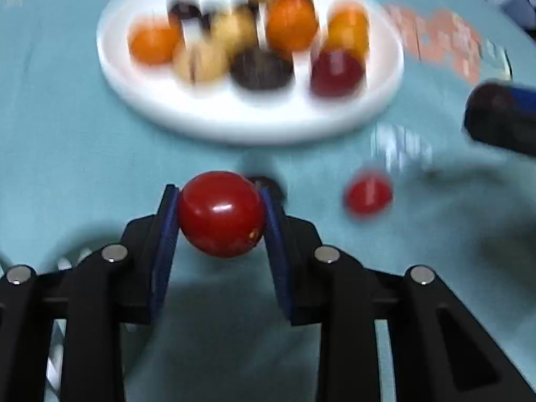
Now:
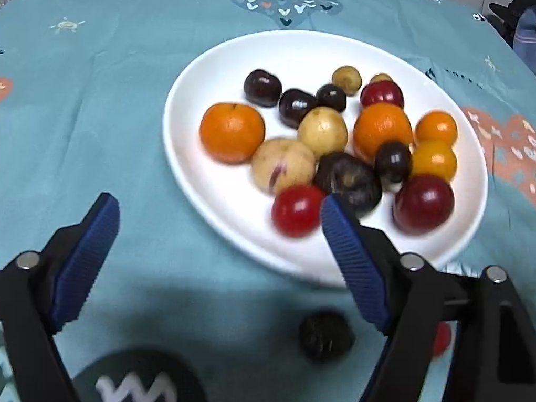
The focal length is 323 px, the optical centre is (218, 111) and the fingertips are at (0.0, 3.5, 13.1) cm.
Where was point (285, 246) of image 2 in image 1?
[210, 120]
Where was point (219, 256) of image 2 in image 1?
[155, 138]
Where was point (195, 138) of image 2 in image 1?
[126, 53]
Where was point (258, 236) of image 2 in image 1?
[185, 114]
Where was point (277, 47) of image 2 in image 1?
out of view
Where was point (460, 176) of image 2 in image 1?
[372, 52]
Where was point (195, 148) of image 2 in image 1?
[127, 61]
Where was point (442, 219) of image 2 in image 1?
[352, 84]
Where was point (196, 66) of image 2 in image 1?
out of view
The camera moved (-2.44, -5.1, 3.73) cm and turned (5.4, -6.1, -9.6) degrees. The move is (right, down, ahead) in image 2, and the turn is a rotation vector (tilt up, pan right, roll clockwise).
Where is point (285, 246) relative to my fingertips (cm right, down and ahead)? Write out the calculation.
In image 1: (210, 120)
Lens distortion: too large to triangulate
Depth by eye ≈ 17.0 cm
Right of the camera ≈ 3.8 cm
Down from the camera ≈ 7.7 cm
Offset = (right, down, depth) - fingertips = (3.8, 7.7, 17.0) - (0.0, 3.5, 13.1) = (3.8, 4.2, 3.9) cm
Between the fingers? no
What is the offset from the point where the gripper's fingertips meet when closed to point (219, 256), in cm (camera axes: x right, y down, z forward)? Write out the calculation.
In image 1: (155, 138)
Lens distortion: too large to triangulate
Depth by eye ≈ 17.2 cm
Right of the camera ≈ 0.1 cm
Down from the camera ≈ 8.4 cm
Offset = (right, down, depth) - fingertips = (0.1, 8.4, 17.2) - (0.0, 3.5, 13.1) = (0.1, 4.9, 4.1) cm
Between the fingers? no
